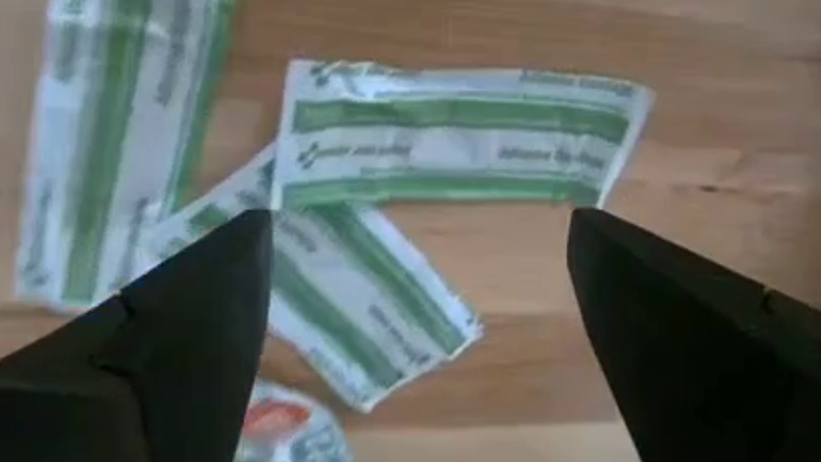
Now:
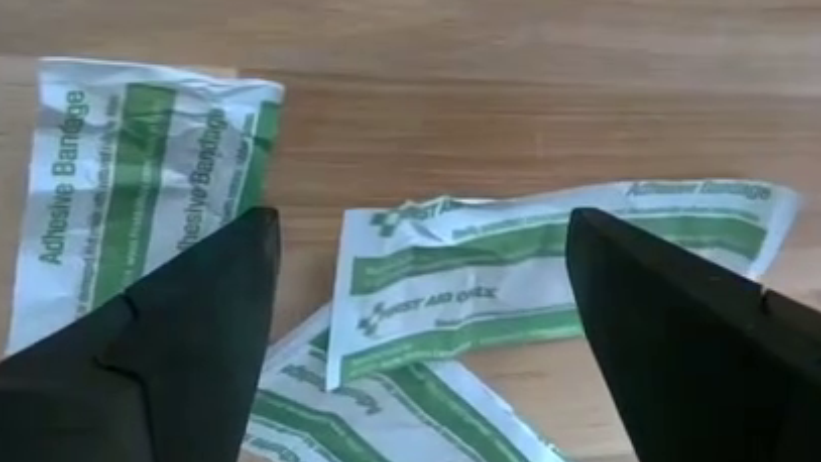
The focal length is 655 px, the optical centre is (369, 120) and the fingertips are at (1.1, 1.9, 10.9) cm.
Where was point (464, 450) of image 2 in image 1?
[385, 294]
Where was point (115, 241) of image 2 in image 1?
[112, 71]
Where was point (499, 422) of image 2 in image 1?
[415, 271]
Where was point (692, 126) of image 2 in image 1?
[571, 29]
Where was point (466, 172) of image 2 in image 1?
[389, 45]
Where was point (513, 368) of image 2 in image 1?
[424, 222]
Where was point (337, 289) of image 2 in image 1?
[282, 125]
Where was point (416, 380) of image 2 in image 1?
[345, 224]
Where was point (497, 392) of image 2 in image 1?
[412, 243]
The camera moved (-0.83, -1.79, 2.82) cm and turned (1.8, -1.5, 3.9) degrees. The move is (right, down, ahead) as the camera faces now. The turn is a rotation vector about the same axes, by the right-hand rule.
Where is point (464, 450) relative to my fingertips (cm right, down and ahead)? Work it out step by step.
In image 1: (385, 294)
Lens distortion: small
With the camera's turn undone = (385, 294) rotated by (-1.8, 1.5, -3.9) degrees = (415, 314)
Shift in y = 314 - 450 = -136 px
Pixels from centre = 314 - 120 = 194 px
Depth = (focal length * move down - pixels from centre * move ahead) / shift = (655 * (-1.79) - 194 * 2.82) / (-136) = (-1172.45 - 547.08) / (-136) = -1719.53 / (-136) = 12.6 cm
Right of the camera = (x - centre x) * depth / focal length = (464 - 369) * 12.6 / 655 = 1.8 cm
Down from the camera = (y - centre y) * depth / focal length = (450 - 120) * 12.6 / 655 = 6.3 cm
From the fingertips = (right, down, depth) - fingertips = (1.8, 6.3, 12.6) - (1.1, 1.9, 10.9) = (0.7, 4.4, 1.7) cm
Is that point where the fingertips would close? no
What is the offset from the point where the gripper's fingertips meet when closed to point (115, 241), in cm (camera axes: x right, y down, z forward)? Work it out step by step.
In image 1: (112, 71)
Lens distortion: small
With the camera's turn undone = (112, 71) rotated by (-1.8, 1.5, -3.9) degrees = (130, 109)
Shift in y = 109 - 241 = -132 px
Pixels from centre = 109 - 120 = -11 px
Depth = (focal length * move down - pixels from centre * move ahead) / shift = (655 * (-1.79) - (-11) * 2.82) / (-132) = (-1172.45 - (-31.02)) / (-132) = -1141.43 / (-132) = 8.6 cm
Right of the camera = (x - centre x) * depth / focal length = (115 - 369) * 8.6 / 655 = -3.3 cm
Down from the camera = (y - centre y) * depth / focal length = (241 - 120) * 8.6 / 655 = 1.6 cm
From the fingertips = (right, down, depth) - fingertips = (-3.3, 1.6, 8.6) - (1.1, 1.9, 10.9) = (-4.4, -0.3, -2.3) cm
Is that point where the fingertips would close? maybe
